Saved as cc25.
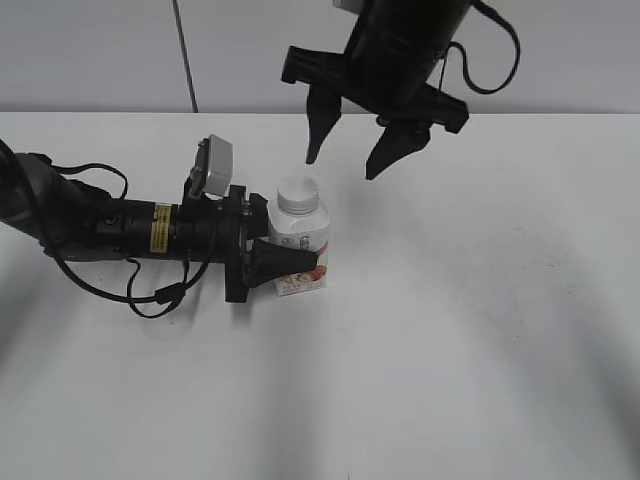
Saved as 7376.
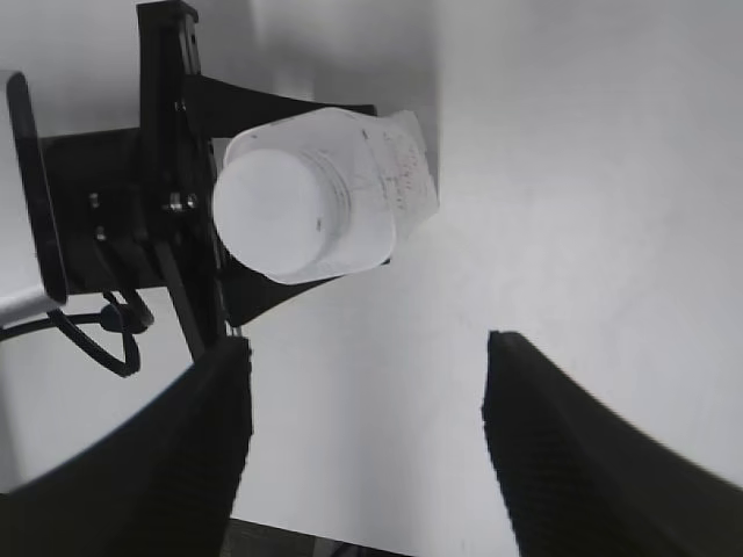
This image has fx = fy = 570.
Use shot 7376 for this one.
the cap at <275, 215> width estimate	3.8 cm
